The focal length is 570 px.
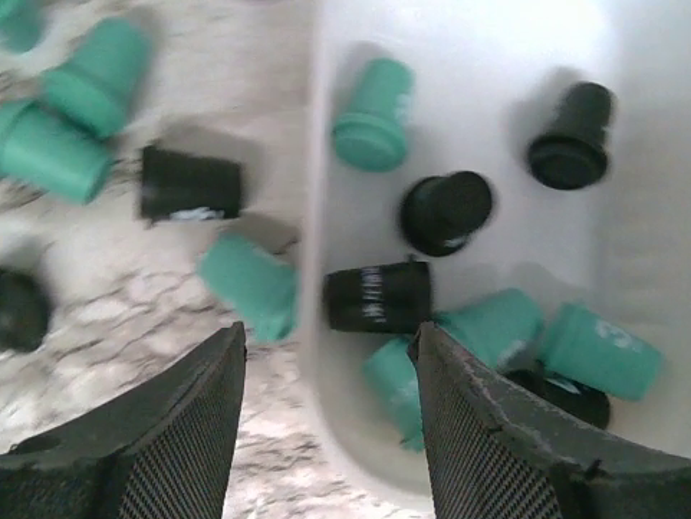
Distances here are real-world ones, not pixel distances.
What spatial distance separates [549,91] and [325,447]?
0.203m

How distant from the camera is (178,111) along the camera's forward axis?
0.258 m

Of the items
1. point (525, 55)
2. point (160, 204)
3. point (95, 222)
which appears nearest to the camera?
point (160, 204)

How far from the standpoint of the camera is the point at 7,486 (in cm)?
4.2

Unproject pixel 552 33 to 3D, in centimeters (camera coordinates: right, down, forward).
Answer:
(10.3, -11.2, 28.2)

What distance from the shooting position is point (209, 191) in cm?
22.9

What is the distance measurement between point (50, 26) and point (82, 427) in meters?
0.238

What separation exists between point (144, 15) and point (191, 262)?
0.118 m

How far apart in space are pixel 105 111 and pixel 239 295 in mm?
92

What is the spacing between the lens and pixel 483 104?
27.4 cm

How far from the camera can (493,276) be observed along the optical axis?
0.869 ft

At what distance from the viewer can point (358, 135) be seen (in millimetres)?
232

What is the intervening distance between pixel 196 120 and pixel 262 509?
0.578 ft

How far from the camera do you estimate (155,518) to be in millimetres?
74

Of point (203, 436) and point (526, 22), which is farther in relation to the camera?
point (526, 22)

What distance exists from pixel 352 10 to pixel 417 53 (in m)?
0.037

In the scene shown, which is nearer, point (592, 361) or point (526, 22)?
point (592, 361)

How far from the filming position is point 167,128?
0.842 feet

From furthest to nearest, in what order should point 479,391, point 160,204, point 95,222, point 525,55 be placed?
point 525,55
point 95,222
point 160,204
point 479,391

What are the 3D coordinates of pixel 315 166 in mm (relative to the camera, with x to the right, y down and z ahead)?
(-10, -32, 195)

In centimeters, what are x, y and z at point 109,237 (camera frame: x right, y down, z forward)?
(-10.4, -0.9, 24.7)

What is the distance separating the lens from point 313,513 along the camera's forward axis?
244mm

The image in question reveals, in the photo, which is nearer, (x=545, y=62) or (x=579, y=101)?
(x=579, y=101)
